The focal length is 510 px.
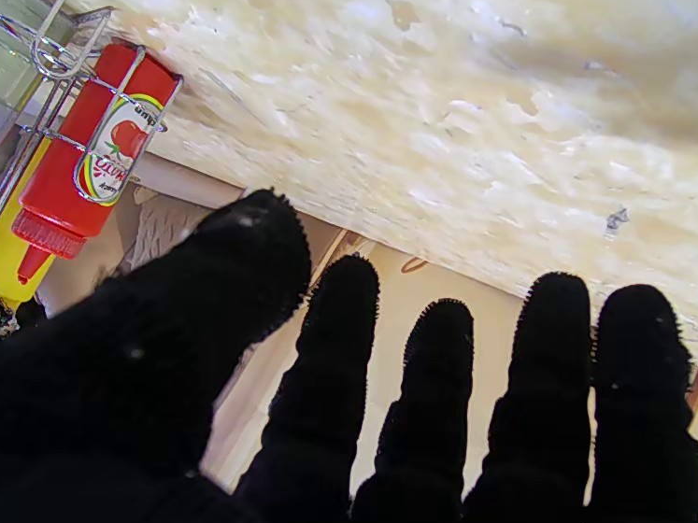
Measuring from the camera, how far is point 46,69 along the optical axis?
0.31 meters

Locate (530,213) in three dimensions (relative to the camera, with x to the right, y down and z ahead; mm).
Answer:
(93, -24, 260)

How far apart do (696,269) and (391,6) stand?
0.571 feet

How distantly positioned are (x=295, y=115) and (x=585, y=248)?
0.573 feet

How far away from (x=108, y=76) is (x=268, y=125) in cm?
9.7

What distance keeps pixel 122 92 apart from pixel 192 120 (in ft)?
0.39

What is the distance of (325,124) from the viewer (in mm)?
288

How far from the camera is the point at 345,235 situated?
566 millimetres

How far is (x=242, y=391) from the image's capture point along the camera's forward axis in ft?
1.75

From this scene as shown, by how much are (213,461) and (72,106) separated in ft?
1.16

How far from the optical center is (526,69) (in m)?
0.15

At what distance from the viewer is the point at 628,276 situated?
0.899ft

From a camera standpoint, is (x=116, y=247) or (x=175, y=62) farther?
(x=116, y=247)

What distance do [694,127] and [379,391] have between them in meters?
0.38

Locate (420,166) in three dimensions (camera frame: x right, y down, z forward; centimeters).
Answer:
(3.9, -5.0, 27.4)

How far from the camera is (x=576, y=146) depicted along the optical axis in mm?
179

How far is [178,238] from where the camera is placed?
673mm

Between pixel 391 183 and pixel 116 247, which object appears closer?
pixel 391 183

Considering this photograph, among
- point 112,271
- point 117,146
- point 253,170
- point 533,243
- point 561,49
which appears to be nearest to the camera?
point 561,49

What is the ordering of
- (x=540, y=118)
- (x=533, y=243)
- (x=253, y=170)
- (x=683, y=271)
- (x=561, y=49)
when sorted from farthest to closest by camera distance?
(x=253, y=170), (x=533, y=243), (x=683, y=271), (x=540, y=118), (x=561, y=49)

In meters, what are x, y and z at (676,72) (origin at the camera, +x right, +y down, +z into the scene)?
(0.082, -0.047, 0.127)

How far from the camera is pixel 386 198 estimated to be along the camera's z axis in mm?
369

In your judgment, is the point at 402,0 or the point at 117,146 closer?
the point at 402,0
